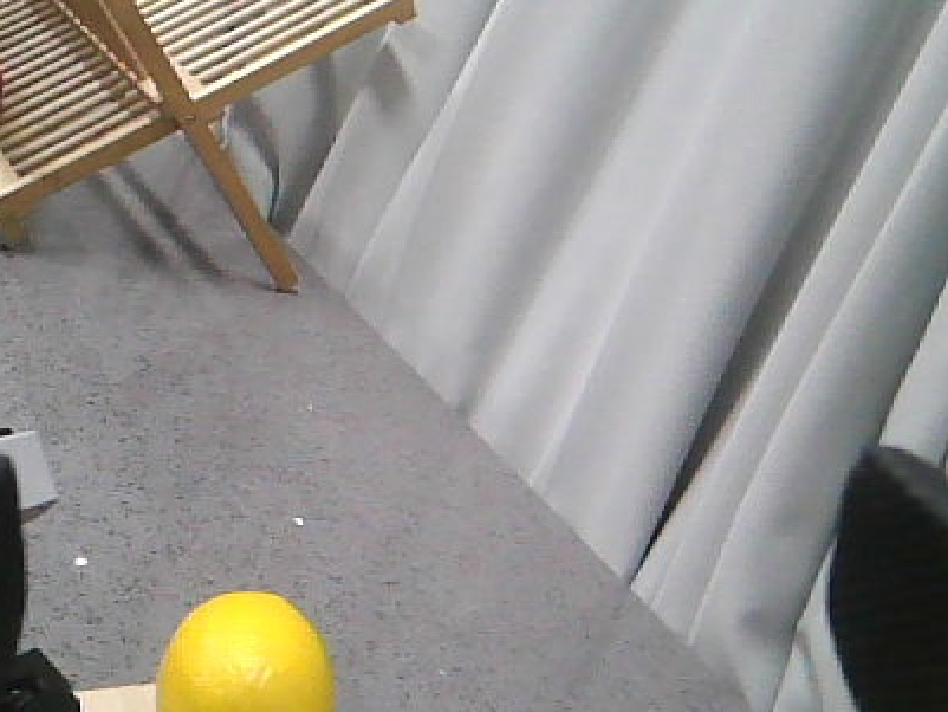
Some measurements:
Question: Does the lemon @ (247, 677) appear on the left or right relative to the tool tip?
Answer: left

Question: Question for the scene: gripper goes 9.8 cm ahead in its facing direction — is the lemon @ (247, 677) still beyond it? Answer yes or no.
Answer: yes

Question: In the tool frame, what's the up-or-down component of the offset to the lemon @ (247, 677) from the tool axis (centimeters)? No need to be exact.
Answer: down 23 cm

